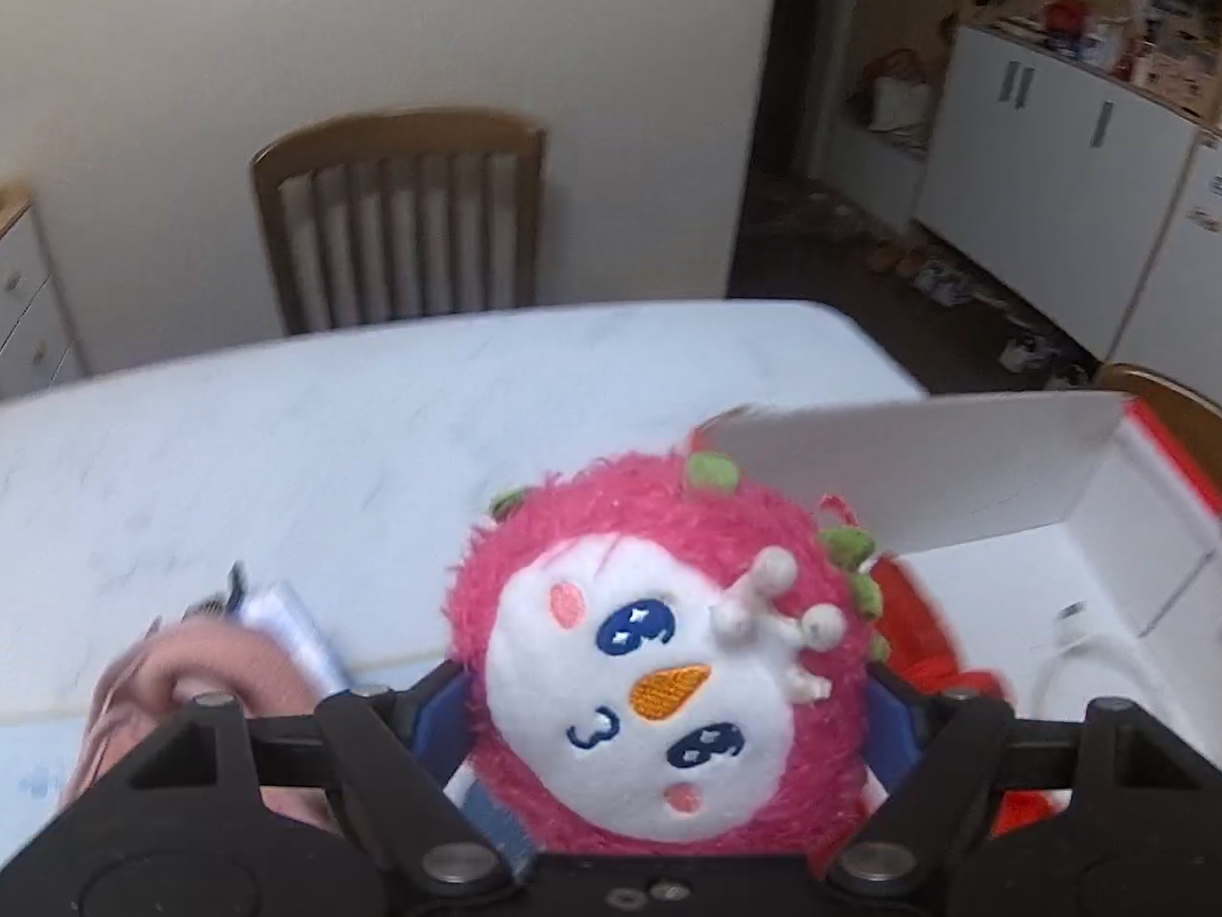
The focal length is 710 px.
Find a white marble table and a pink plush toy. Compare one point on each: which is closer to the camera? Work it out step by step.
White marble table: pixel (305, 453), depth ≈ 39.6 cm
Pink plush toy: pixel (658, 672), depth ≈ 11.6 cm
Depths: 11.6 < 39.6
Closer to the camera: pink plush toy
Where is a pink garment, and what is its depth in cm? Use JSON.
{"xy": [232, 653], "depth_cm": 20.0}
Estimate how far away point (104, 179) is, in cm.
75.3
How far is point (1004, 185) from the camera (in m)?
1.966
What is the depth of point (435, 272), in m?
1.071
